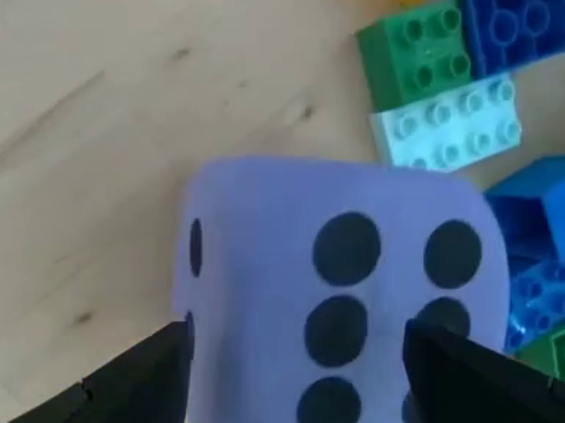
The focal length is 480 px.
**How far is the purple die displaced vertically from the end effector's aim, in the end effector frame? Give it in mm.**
up 4

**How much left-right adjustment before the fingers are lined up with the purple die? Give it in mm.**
right 10

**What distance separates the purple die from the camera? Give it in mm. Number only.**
103

